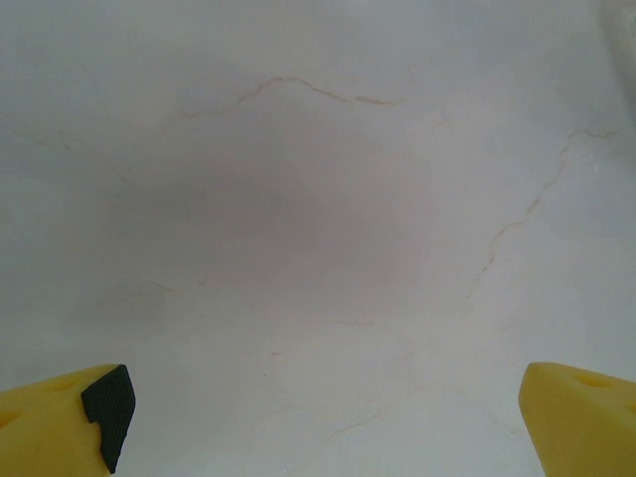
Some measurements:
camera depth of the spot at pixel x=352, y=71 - 20.9 cm
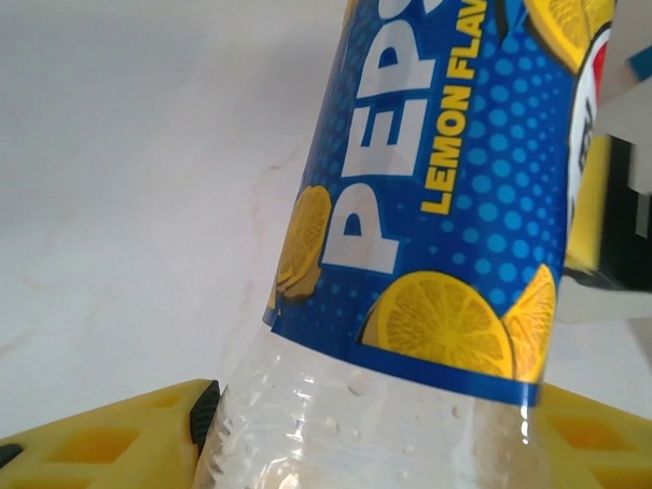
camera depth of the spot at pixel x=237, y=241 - 29.0 cm
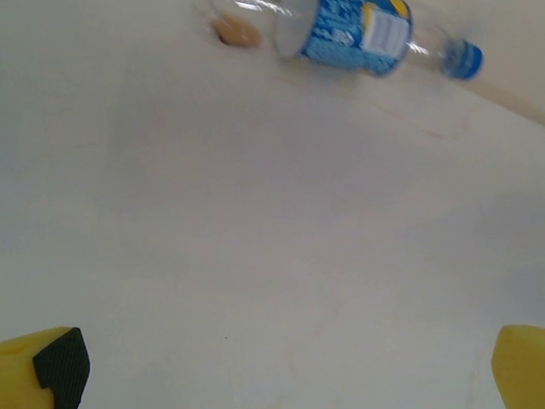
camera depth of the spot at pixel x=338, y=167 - 28.3 cm
